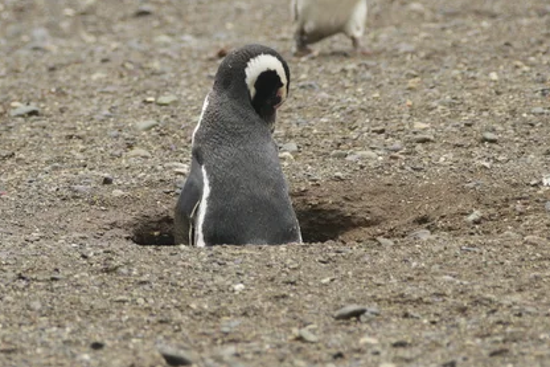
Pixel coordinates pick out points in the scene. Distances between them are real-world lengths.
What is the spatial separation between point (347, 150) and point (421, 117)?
689 mm

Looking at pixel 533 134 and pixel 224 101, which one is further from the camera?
pixel 533 134

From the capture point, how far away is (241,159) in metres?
7.33

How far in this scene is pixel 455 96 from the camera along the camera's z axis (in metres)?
10.3

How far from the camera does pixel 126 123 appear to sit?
10153 millimetres

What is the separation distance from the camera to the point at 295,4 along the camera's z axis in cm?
1220

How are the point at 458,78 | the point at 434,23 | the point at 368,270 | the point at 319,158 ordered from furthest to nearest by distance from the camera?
the point at 434,23, the point at 458,78, the point at 319,158, the point at 368,270

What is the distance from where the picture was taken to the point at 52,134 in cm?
1002

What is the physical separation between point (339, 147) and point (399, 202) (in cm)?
107

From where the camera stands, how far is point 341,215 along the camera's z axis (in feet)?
27.4

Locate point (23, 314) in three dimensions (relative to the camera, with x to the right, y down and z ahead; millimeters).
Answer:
(-684, 356, 6169)

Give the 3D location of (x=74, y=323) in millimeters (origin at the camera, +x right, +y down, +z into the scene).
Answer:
(-531, 371, 6019)

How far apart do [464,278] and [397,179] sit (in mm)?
2092

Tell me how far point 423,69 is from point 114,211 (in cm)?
327

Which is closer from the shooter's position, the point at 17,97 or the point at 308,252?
the point at 308,252

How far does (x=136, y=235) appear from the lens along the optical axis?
26.7 feet

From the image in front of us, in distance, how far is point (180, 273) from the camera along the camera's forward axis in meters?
6.55

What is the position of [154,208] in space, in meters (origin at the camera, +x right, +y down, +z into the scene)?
(-0.44, 0.09, 8.34)

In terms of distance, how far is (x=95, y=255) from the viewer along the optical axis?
694 centimetres

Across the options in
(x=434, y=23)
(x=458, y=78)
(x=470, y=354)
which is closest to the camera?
(x=470, y=354)

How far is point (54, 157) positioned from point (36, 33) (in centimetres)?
407

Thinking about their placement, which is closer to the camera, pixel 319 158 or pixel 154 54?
pixel 319 158

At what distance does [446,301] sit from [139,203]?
242 centimetres
